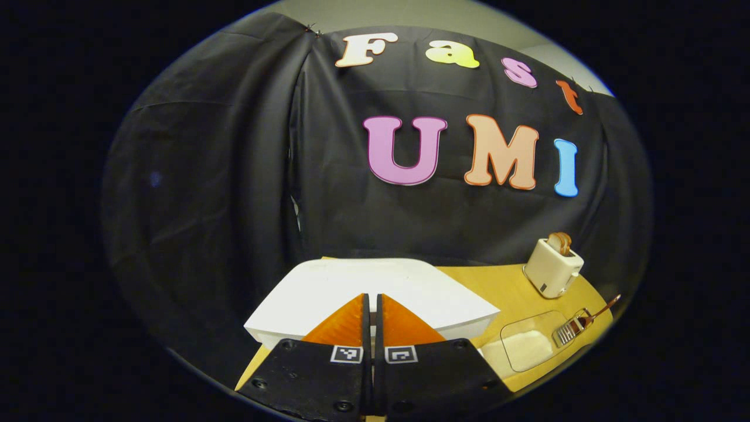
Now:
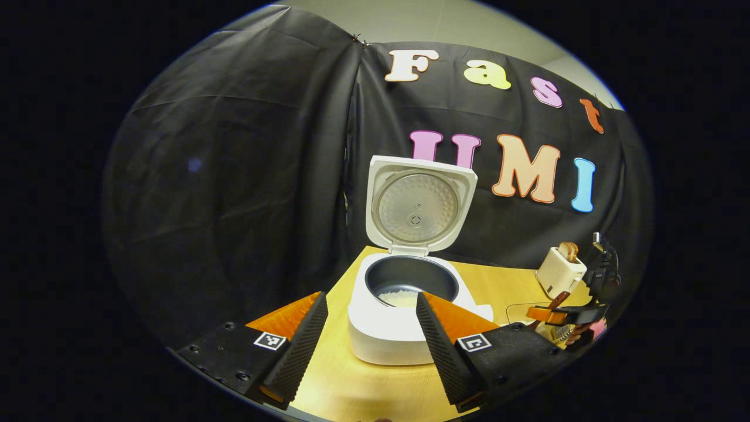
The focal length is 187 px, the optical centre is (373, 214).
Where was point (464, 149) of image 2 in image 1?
[428, 134]
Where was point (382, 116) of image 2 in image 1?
[330, 105]
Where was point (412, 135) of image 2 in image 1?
[366, 122]
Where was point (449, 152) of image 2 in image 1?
[410, 138]
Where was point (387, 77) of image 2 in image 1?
[337, 63]
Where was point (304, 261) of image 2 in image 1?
[258, 279]
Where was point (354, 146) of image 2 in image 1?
[299, 142]
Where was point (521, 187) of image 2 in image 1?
[498, 173]
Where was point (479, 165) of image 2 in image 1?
[446, 151]
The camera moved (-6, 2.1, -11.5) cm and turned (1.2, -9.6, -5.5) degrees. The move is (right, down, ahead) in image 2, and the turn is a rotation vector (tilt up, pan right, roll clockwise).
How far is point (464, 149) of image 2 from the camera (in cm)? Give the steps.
In image 1: (428, 134)
Lens distortion: too large to triangulate
Depth ≈ 64.8 cm
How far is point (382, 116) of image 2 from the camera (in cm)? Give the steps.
In image 1: (330, 105)
Lens distortion: too large to triangulate
Depth ≈ 73.9 cm
